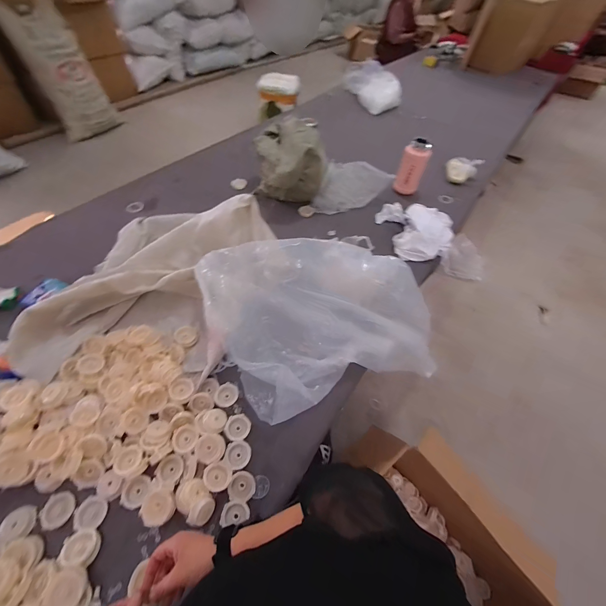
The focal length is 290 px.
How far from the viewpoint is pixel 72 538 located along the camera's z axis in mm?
525

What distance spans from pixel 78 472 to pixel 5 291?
60.9 centimetres

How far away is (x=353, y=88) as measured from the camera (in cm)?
203.5

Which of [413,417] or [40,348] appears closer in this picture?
[40,348]

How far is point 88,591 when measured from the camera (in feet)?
1.595

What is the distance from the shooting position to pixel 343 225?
1172 millimetres

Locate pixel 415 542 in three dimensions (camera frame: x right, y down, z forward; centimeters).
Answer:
(11.0, 23.4, 28.0)

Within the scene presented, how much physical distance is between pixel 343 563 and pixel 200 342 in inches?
23.63

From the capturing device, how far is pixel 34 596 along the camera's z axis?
47.3 centimetres

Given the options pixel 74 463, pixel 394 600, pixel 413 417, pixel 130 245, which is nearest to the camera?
pixel 394 600

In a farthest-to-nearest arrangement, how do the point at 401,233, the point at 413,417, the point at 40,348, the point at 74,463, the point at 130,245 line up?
the point at 413,417, the point at 401,233, the point at 130,245, the point at 40,348, the point at 74,463

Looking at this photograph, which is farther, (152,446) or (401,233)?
(401,233)

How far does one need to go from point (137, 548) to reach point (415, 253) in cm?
106.3

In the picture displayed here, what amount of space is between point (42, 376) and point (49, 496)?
10.65 inches

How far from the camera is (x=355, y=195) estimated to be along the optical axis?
1209 mm

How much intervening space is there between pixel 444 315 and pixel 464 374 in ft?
1.408

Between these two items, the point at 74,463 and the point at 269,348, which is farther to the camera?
the point at 269,348

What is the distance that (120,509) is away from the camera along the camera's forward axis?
56.9 centimetres

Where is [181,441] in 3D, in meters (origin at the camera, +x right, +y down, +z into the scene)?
(-0.267, 0.305, 0.631)

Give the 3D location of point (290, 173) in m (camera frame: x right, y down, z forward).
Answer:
(-0.044, -0.464, 1.029)

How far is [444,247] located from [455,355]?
128.2 centimetres

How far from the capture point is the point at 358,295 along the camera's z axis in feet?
2.741

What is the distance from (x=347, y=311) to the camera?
32.46 inches
